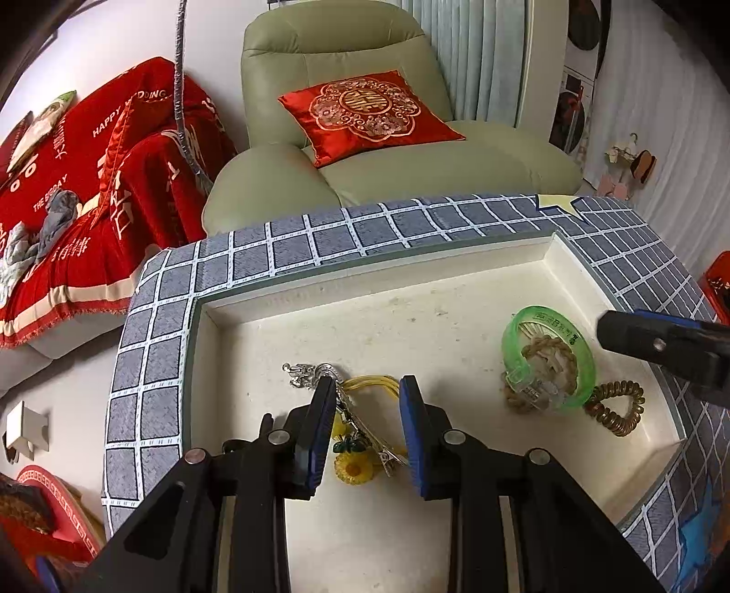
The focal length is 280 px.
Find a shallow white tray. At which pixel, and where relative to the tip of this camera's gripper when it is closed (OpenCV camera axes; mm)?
[365, 282], offset (-2, -55, 60)

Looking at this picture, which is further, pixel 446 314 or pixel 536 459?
pixel 446 314

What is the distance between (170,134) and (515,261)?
2.671ft

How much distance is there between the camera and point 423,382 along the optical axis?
157 mm

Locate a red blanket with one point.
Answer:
(91,183)

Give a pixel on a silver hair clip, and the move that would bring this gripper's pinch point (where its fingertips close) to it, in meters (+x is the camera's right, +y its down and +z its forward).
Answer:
(365,429), offset (-0.001, 0.024, 0.004)

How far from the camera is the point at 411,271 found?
0.194 m

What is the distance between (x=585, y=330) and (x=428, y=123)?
2.320 feet

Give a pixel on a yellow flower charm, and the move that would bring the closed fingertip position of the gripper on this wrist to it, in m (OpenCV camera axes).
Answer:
(354,470), offset (-0.006, 0.042, -0.009)

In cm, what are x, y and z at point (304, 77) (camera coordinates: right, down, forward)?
(-21.4, -78.4, 67.8)

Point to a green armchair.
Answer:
(365, 151)

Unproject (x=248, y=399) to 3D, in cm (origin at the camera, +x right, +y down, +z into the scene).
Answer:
(-7.2, 5.3, 15.3)

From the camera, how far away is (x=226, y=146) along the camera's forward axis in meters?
1.006

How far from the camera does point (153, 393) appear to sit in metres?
0.150

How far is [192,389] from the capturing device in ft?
0.426

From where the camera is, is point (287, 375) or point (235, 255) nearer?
point (287, 375)

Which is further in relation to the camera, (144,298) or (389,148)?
(389,148)

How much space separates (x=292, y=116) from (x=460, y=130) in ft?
1.693

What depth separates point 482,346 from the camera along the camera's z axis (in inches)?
6.73

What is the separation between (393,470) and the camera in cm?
12.7

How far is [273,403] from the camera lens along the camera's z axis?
152 mm

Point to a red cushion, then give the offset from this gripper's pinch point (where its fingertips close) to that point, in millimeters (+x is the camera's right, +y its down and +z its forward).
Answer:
(365,114), offset (-7, -549, 470)

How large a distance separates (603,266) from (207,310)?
37.3cm
